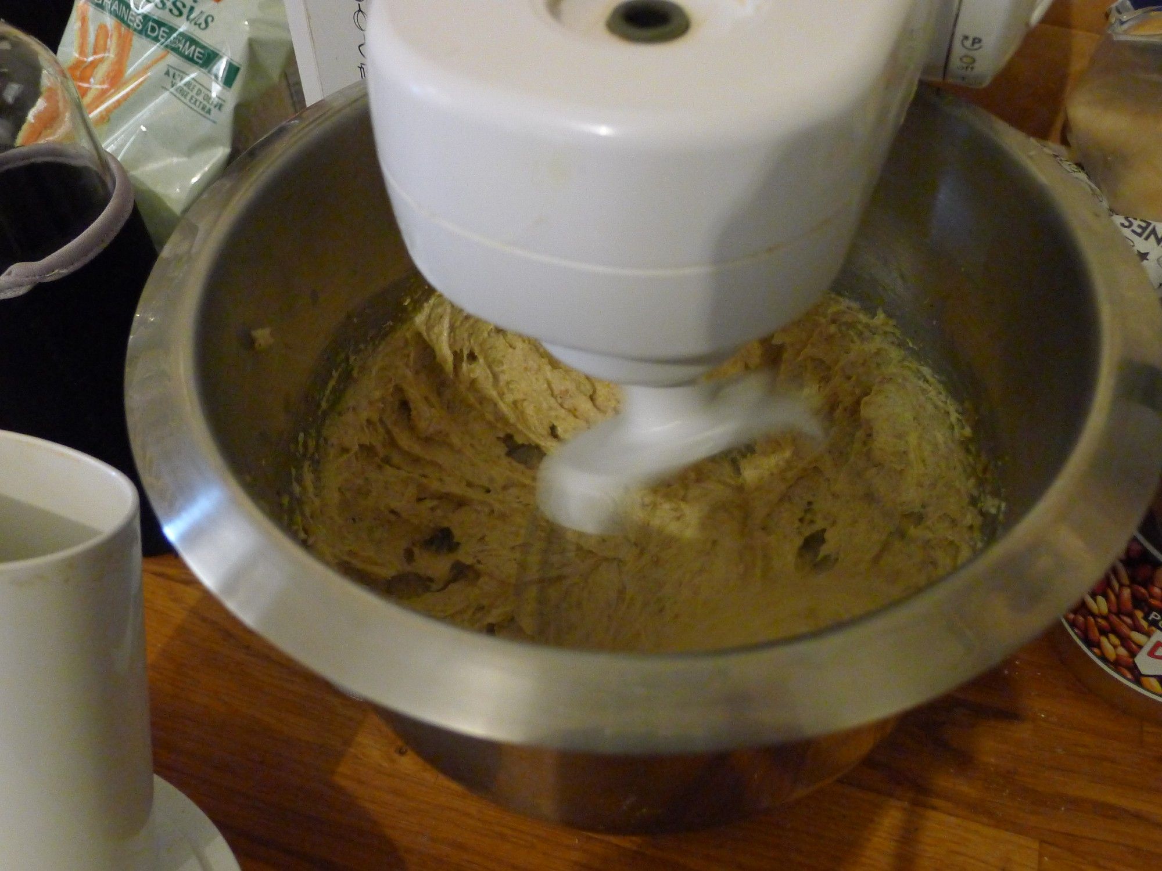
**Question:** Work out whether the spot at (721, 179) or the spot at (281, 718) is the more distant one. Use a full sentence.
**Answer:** Of the spot at (721, 179) and the spot at (281, 718), the one with the larger depth is the spot at (281, 718).

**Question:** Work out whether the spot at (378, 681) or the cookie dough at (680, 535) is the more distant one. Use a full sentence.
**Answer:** Of the spot at (378, 681) and the cookie dough at (680, 535), the one with the larger depth is the cookie dough at (680, 535).

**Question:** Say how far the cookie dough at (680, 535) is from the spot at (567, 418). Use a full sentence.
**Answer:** distance from the cookie dough at (680, 535) to the spot at (567, 418) is roughly 2.0 in

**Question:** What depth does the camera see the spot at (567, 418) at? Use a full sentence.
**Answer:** The camera is separated from the spot at (567, 418) by 16.4 in.

